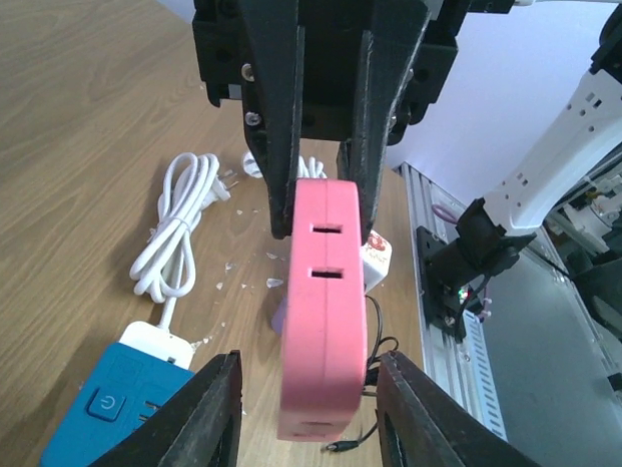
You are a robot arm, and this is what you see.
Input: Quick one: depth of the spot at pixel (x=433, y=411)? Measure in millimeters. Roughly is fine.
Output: Close to 64 millimetres.
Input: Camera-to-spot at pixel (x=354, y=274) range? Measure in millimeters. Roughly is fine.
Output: The spot at pixel (x=354, y=274) sits about 89 millimetres away.
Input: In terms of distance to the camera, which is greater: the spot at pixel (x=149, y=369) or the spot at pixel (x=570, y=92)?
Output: The spot at pixel (x=570, y=92) is further.
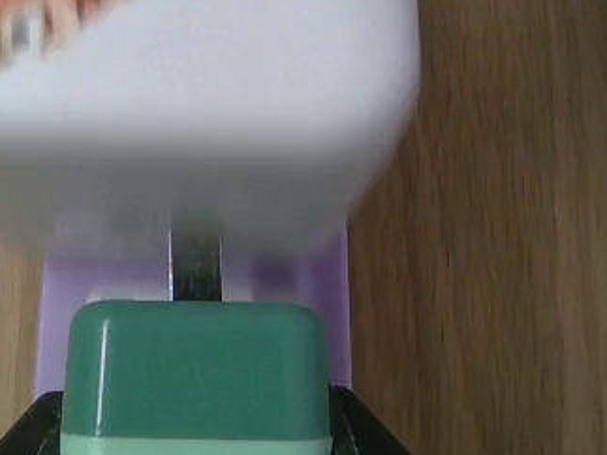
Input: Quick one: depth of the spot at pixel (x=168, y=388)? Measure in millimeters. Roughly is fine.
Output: Close to 70 millimetres.
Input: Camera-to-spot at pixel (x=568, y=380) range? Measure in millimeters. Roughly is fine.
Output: The spot at pixel (x=568, y=380) sits about 147 millimetres away.
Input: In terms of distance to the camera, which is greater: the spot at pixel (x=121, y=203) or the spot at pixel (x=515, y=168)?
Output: The spot at pixel (x=515, y=168) is further.
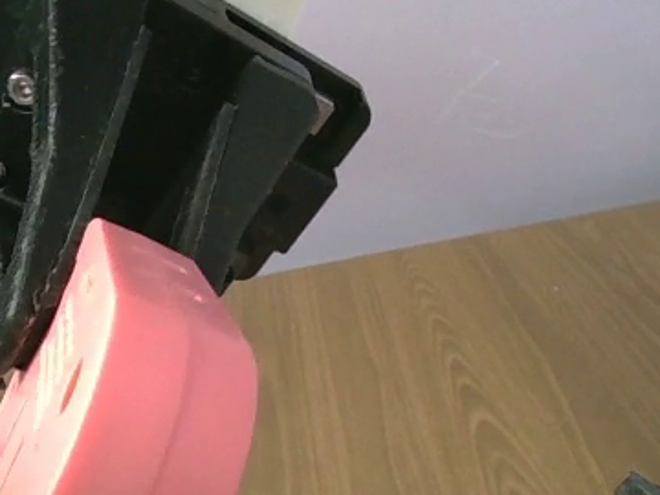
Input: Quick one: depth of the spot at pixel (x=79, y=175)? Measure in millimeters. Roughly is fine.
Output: Close to 115 millimetres.
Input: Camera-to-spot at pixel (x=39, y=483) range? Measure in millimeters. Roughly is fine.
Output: The spot at pixel (x=39, y=483) sits about 65 millimetres away.
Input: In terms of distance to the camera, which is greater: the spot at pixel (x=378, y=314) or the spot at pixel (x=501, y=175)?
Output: The spot at pixel (x=501, y=175) is further.
